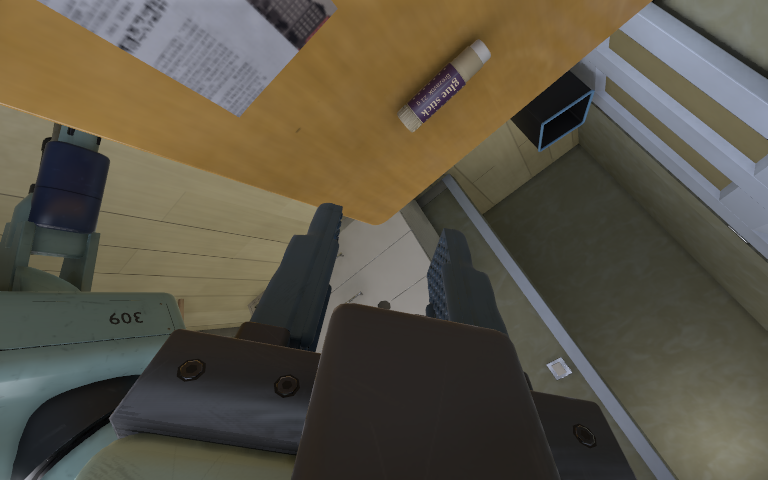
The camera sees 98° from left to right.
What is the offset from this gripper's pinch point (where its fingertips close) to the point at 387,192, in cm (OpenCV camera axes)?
(0.3, -6.4, 29.4)

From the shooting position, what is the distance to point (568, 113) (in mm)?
1740

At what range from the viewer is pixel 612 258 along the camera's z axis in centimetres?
251.9

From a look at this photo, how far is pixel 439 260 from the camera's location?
14.5cm

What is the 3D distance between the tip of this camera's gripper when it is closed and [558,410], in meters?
0.100

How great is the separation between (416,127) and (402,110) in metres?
0.021

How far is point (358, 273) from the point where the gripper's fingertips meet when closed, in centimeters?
171.5

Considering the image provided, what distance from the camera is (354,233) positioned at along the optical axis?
6.263 ft

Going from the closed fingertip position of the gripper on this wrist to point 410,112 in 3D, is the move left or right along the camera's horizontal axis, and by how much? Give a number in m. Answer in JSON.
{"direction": "right", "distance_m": 0.024}

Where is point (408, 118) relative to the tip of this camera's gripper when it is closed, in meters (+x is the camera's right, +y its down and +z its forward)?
(0.022, -0.117, 0.164)

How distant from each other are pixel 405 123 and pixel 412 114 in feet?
0.034

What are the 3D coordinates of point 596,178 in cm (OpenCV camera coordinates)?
(166.6, -48.2, 264.4)

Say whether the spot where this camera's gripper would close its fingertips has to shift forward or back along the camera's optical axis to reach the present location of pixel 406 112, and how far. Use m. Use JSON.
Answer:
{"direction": "forward", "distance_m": 0.164}

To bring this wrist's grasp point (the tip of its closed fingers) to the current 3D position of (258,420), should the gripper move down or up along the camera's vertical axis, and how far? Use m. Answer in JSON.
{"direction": "down", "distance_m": 0.030}

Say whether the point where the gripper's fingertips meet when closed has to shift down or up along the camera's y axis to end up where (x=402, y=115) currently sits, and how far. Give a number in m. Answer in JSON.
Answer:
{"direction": "up", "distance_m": 0.120}

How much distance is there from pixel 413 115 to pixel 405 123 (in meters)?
0.010

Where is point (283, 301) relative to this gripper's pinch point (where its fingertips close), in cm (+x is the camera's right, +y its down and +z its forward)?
(-3.0, 1.6, -6.4)

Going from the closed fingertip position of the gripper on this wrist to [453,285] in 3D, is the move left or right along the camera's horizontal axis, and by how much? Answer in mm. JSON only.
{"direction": "right", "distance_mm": 23}

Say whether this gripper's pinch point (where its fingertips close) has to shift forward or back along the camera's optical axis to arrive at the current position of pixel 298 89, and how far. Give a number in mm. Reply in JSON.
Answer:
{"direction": "forward", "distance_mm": 106}

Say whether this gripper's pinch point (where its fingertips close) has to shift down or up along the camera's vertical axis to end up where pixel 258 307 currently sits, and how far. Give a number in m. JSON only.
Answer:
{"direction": "down", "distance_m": 0.018}
